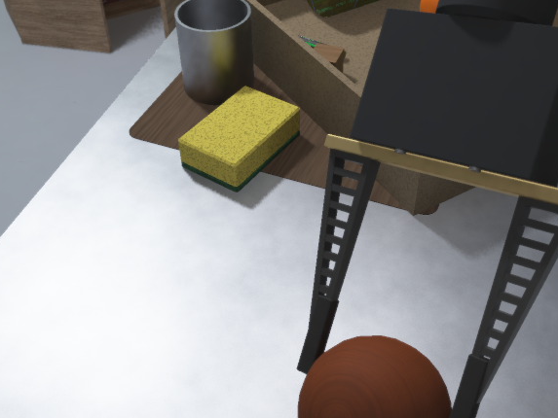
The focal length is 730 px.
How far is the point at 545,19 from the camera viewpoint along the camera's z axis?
0.294m

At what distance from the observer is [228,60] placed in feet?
2.429

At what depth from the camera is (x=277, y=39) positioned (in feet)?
2.482

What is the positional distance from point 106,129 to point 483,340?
21.37 inches

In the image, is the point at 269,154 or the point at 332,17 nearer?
the point at 269,154

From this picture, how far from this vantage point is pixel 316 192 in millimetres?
676

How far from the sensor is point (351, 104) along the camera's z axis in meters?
0.673

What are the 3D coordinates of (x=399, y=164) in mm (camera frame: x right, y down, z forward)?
(52, -19, 317)

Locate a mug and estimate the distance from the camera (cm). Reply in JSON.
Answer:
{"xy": [215, 52], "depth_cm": 73.0}

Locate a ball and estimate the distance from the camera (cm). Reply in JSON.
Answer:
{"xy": [373, 399], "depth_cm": 28.8}

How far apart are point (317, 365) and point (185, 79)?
51.9 centimetres

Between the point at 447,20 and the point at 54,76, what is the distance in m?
1.835

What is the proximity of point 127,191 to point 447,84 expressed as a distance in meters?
0.438

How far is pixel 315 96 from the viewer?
0.730 m

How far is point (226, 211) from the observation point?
660 millimetres

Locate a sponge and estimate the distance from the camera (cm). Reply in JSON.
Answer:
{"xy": [240, 138], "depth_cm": 67.9}

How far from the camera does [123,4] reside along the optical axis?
2237 millimetres

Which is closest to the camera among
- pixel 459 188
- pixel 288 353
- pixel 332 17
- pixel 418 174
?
pixel 288 353

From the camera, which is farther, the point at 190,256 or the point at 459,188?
the point at 459,188

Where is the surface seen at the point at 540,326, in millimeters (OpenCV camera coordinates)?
(202, 91, 563)
